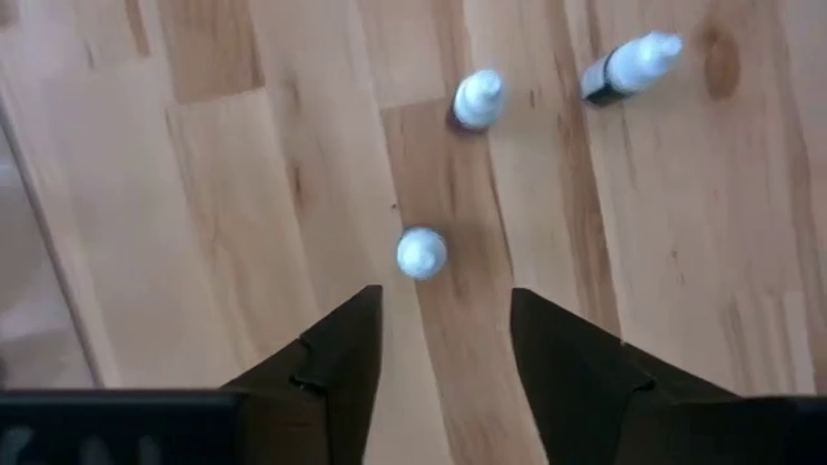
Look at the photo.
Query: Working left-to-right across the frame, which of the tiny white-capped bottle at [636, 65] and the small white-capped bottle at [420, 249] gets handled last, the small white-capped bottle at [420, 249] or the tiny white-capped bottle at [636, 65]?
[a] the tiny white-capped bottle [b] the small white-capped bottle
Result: a
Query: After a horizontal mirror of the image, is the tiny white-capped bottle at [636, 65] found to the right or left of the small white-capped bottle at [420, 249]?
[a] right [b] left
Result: b
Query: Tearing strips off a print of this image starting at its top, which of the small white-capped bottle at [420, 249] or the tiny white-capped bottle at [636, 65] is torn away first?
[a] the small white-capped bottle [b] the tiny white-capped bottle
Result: b
